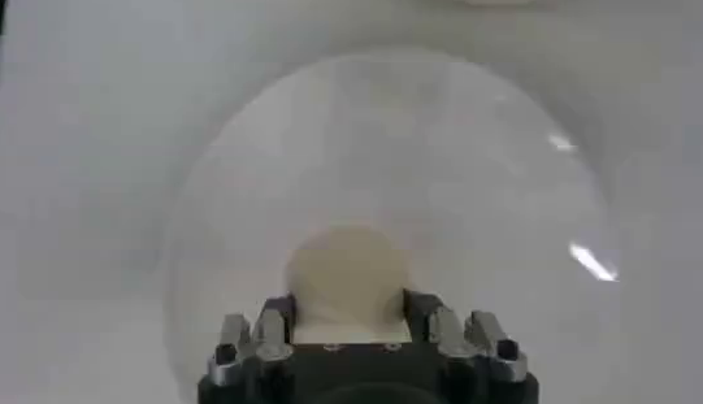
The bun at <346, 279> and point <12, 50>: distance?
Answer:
9.5 inches.
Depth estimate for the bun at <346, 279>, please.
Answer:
8.1 inches.
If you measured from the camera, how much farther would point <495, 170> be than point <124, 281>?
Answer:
1.6 inches.
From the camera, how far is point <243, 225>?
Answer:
10.3 inches.
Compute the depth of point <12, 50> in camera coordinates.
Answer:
9.5 inches.
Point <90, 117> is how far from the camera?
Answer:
9.8 inches.
